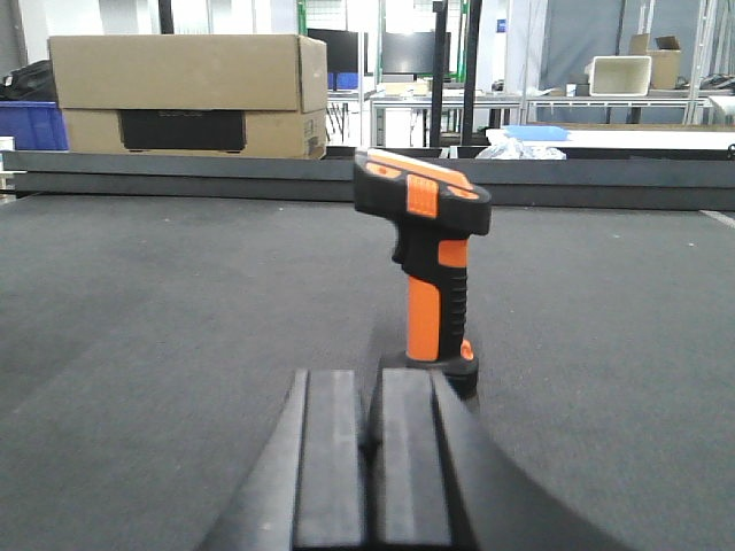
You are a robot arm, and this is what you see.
Estimate the distance from the camera to pixel 133,49.
[a] 1.054 m [b] 1.775 m
[a]

Depth of pixel 46,401 from the viewer?
[a] 0.439 m [b] 0.224 m
[a]

Which lies at the greater depth: pixel 555,389 or pixel 482,217?
[a] pixel 482,217 [b] pixel 555,389
[b]

depth from camera for pixel 730,312
[a] 0.840 m [b] 1.205 m [c] 0.586 m
[c]

